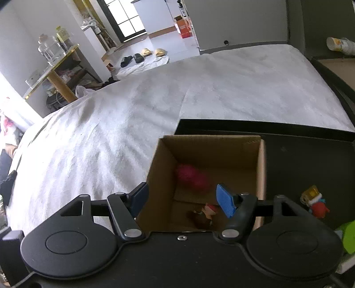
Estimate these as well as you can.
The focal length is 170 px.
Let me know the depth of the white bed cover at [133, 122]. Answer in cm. ~42.7 cm
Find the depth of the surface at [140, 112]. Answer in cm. ~44.0 cm
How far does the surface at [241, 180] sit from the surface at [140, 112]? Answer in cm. ~32.5 cm
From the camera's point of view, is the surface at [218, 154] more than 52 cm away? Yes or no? no
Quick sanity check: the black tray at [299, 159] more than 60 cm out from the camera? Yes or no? no
